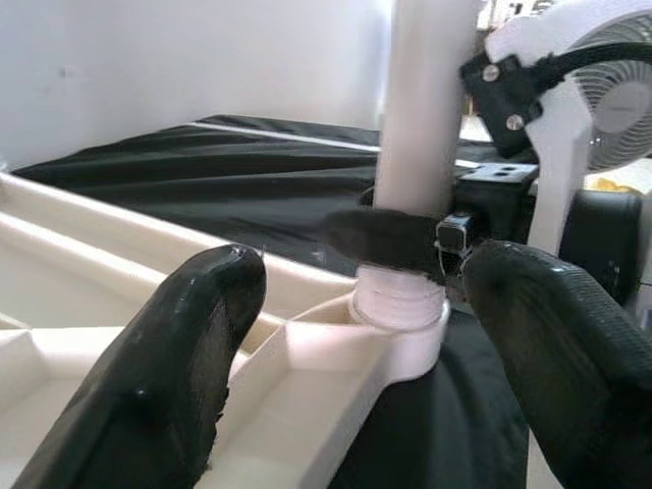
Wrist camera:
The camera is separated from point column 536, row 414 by 0.071m.
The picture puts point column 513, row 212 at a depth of 0.155m.
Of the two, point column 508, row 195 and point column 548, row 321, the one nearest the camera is point column 548, row 321.
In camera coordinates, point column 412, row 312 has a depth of 0.215m.
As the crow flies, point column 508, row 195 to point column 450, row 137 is 0.037m.
